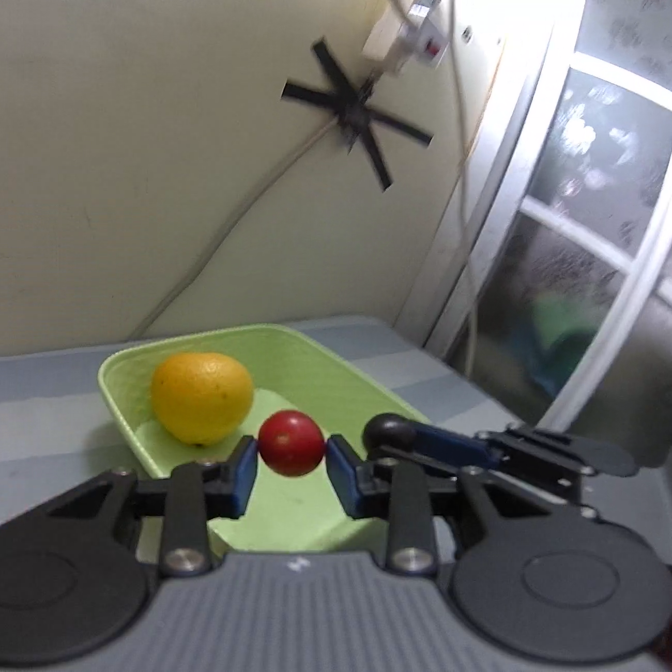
[request] So which is further, the red round fruit near x=290, y=439 or the light green tray?
[reply] light green tray
[request] For my lab report, what is the width of the yellow lemon-like fruit near x=201, y=393? Answer in meters. Just the number.
[reply] 0.064
[request] the red round fruit near x=290, y=439 how wide
Answer in meters. Just the number.
[reply] 0.027
[request] What's the range from the camera to the yellow lemon-like fruit near x=201, y=393? Answer in meters. Just the number.
[reply] 0.219
[request] Distance of the light green tray near x=290, y=514 relative to the red round fruit near x=290, y=439? Answer in meters. Just the number.
[reply] 0.100
